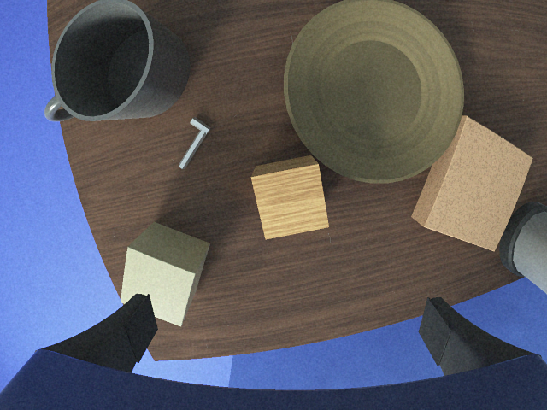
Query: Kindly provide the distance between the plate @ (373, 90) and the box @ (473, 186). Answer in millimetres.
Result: Around 123 millimetres.
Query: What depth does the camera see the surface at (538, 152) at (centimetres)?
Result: Around 24.0 centimetres.
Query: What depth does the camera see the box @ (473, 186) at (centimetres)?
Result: 22.4 centimetres from the camera.
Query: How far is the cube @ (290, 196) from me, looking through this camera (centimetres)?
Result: Maybe 21.1 centimetres.
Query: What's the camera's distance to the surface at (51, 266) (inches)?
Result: 48.3 inches or so.
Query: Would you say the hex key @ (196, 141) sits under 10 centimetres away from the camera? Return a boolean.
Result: False
